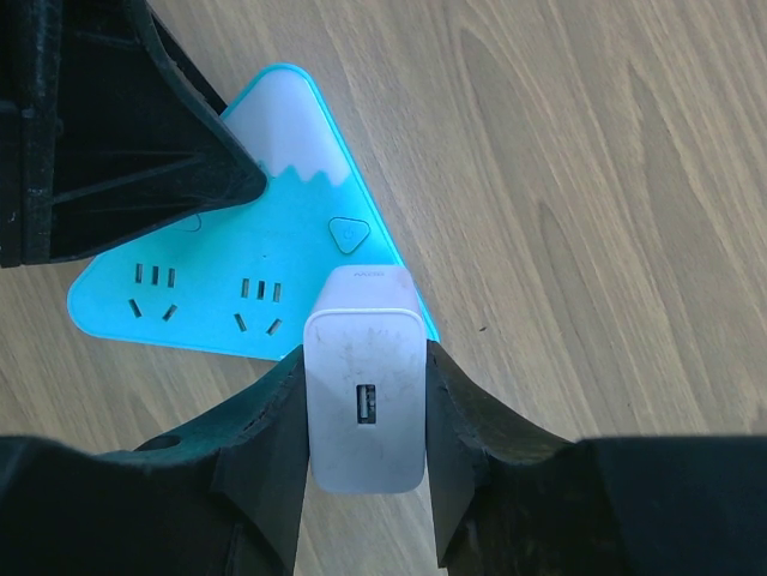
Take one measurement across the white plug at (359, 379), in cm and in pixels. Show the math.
Real size ≈ 3.1 cm
Edges: (306, 379), (424, 379)
Size in pixels = 424 - 306 = 118 px
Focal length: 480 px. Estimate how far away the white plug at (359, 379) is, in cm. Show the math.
Depth = focal length × real size / size in pixels = 480 × 3.1 / 118 = 12.6 cm
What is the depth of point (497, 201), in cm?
23.4
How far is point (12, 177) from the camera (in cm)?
10.0
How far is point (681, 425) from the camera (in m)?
0.24
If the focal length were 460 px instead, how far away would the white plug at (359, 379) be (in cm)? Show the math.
Depth = focal length × real size / size in pixels = 460 × 3.1 / 118 = 12.1 cm
